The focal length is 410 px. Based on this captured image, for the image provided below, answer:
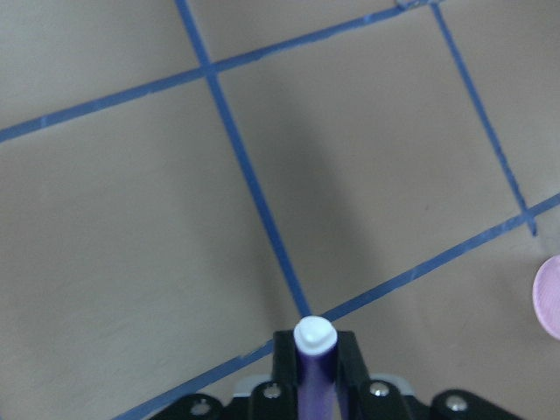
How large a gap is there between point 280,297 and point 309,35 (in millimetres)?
248

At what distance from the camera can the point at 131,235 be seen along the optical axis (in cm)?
33.0

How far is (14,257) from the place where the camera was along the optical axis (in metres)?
0.311

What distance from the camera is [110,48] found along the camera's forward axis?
1.150 feet

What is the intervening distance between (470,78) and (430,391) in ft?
1.013

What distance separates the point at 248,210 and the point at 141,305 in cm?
11.6

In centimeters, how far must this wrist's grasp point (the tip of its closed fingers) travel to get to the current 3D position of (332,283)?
19.9

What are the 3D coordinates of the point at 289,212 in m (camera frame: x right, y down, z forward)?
(0.006, 0.001, 0.359)

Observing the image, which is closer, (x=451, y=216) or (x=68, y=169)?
(x=68, y=169)

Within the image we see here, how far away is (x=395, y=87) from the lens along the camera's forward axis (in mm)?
399

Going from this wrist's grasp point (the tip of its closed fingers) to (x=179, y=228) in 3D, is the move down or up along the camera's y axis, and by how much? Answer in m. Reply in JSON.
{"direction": "up", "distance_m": 0.043}

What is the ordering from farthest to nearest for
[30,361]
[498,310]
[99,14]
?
[498,310], [99,14], [30,361]

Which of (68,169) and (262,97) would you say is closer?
(68,169)

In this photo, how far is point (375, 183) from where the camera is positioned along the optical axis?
1.243ft

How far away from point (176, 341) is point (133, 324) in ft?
0.119

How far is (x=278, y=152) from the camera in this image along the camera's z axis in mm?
365

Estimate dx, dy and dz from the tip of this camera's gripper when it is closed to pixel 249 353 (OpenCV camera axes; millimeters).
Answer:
(-39, 59, 173)

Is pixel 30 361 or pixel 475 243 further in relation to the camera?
pixel 475 243

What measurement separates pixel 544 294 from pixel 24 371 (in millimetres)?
450

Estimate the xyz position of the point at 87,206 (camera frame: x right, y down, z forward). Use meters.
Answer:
(-0.157, -0.004, 0.327)

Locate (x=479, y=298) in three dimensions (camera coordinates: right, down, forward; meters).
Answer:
(0.185, 0.082, 0.381)

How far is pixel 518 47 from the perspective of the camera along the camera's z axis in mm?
436

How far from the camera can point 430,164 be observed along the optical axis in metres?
0.393

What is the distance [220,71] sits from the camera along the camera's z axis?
0.366 m

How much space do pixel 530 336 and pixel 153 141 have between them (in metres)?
0.391

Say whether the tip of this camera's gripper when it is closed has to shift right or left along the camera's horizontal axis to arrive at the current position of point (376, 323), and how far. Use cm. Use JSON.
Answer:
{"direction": "right", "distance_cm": 7.1}

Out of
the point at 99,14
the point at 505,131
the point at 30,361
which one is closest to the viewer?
the point at 30,361
